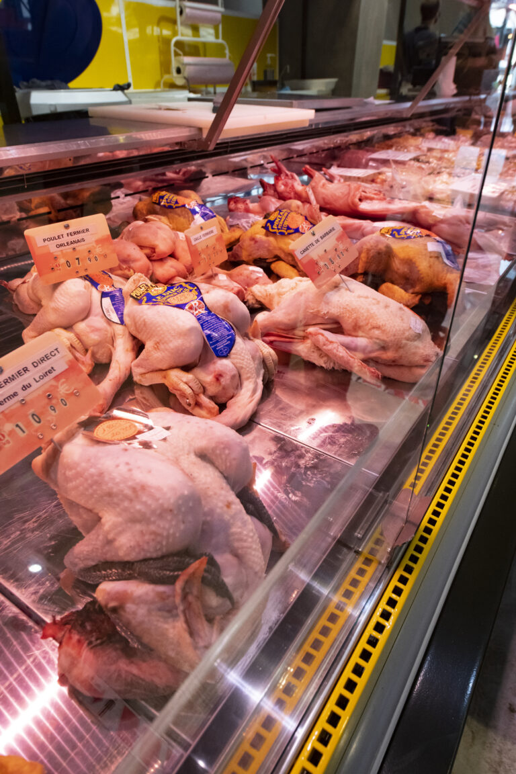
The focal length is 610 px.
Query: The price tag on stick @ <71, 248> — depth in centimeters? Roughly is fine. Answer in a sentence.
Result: The scene depth at the price tag on stick @ <71, 248> is 87 centimeters.
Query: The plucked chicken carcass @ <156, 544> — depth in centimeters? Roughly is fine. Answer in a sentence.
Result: The scene depth at the plucked chicken carcass @ <156, 544> is 61 centimeters.
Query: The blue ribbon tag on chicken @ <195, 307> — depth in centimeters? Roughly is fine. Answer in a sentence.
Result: The scene depth at the blue ribbon tag on chicken @ <195, 307> is 95 centimeters.
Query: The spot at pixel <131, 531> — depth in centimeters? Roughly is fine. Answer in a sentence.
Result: The scene depth at the spot at pixel <131, 531> is 61 centimeters.
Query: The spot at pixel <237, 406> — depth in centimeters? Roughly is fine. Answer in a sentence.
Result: The scene depth at the spot at pixel <237, 406> is 93 centimeters.
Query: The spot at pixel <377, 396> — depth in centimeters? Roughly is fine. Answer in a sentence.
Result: The scene depth at the spot at pixel <377, 396> is 101 centimeters.
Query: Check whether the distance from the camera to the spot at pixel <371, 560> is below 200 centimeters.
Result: yes
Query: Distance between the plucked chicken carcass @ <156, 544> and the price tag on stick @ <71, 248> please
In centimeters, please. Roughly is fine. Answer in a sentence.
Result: The direct distance between the plucked chicken carcass @ <156, 544> and the price tag on stick @ <71, 248> works out to 48 centimeters.
